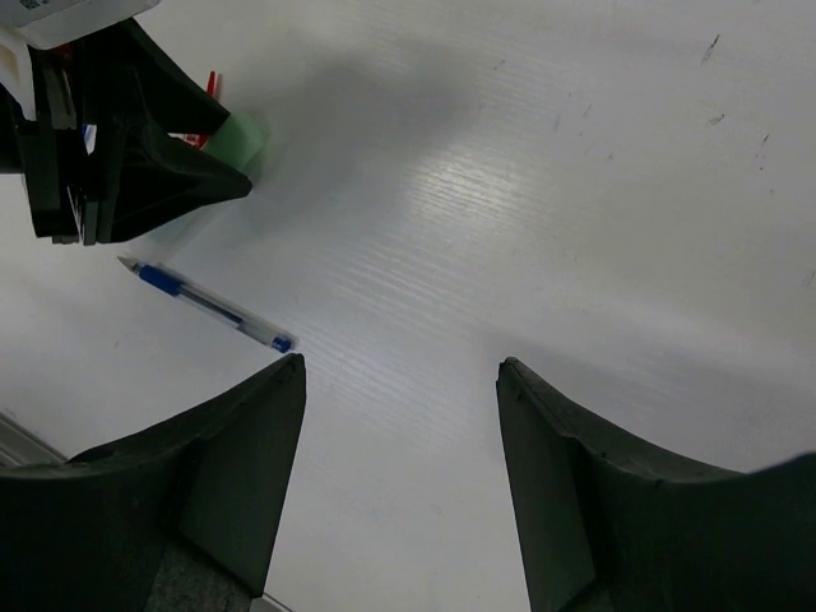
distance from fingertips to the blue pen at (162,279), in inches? 9 inches
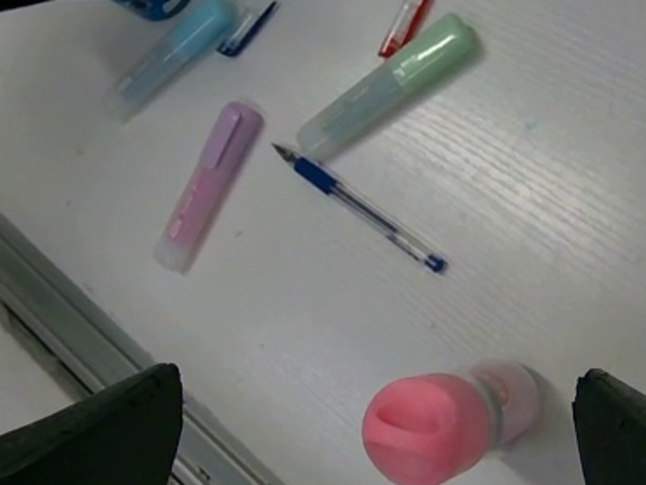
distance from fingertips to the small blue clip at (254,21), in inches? 14 inches
